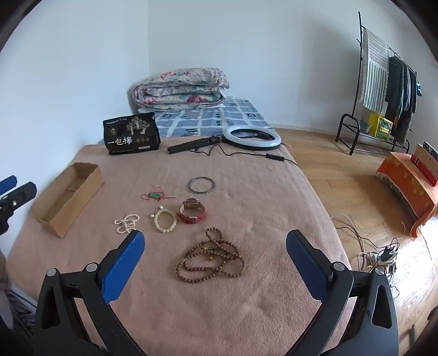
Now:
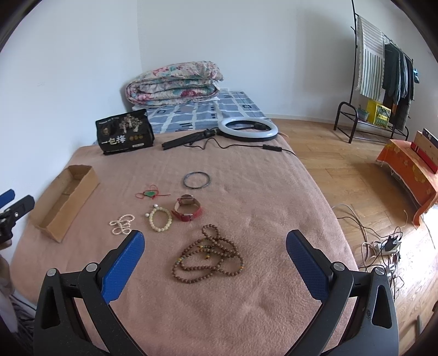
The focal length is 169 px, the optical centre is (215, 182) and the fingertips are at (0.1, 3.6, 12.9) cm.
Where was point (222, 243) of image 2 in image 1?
[225, 246]
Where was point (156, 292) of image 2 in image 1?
[158, 290]
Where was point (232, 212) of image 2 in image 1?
[235, 217]
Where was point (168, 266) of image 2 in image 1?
[172, 266]
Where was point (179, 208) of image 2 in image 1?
[184, 211]
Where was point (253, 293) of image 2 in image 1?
[253, 294]
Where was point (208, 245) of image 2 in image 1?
[211, 247]
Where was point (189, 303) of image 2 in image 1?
[191, 302]
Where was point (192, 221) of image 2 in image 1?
[196, 224]
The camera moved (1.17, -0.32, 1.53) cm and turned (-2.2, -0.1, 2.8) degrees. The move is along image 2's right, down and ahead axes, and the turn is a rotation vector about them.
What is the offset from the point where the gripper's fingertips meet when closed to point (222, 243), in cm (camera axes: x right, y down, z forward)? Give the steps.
In image 1: (225, 246)
Lens distortion: small
Without the rotation = (225, 246) rotated by (2.2, 0.1, -2.8) degrees = (228, 238)
Disparity in x = 228 - 222 = 6 px, too small to triangulate
Estimated depth ~ 29.5 cm
Right of the camera ~ 1.3 cm
Down from the camera ~ 11.3 cm
From the fingertips = (right, down, depth) - fingertips = (1.3, 11.3, 29.5) - (0.1, 3.6, 12.9) = (1.2, 7.7, 16.6) cm
If I closed now, would that point be between the fingertips? no
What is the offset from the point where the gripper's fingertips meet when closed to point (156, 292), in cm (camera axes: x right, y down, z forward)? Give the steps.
In image 1: (158, 290)
Lens distortion: too large to triangulate
Estimated depth ~ 22.4 cm
Right of the camera ~ -9.8 cm
Down from the camera ~ 18.2 cm
From the fingertips = (right, down, depth) - fingertips = (-9.8, 18.2, 22.4) - (0.1, 3.6, 12.9) = (-9.9, 14.6, 9.5) cm
If I closed now, would that point be between the fingertips? no
